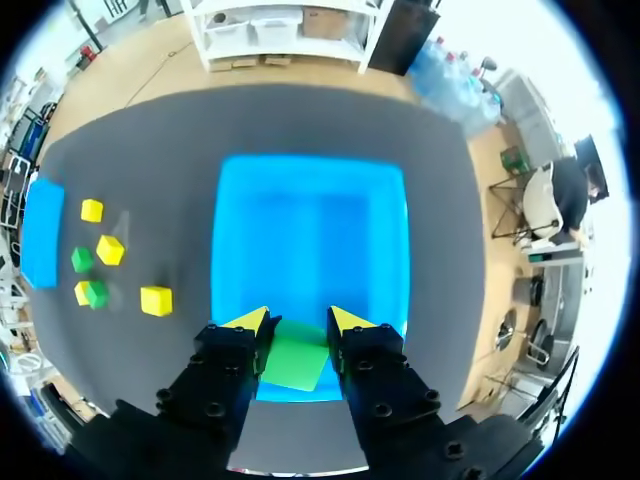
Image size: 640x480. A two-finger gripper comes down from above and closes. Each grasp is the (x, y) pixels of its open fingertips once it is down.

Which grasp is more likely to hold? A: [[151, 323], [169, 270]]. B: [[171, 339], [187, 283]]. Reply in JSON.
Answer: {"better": "A", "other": "slips"}

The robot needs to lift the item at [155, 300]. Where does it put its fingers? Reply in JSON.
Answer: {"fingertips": [[146, 284], [177, 313]]}

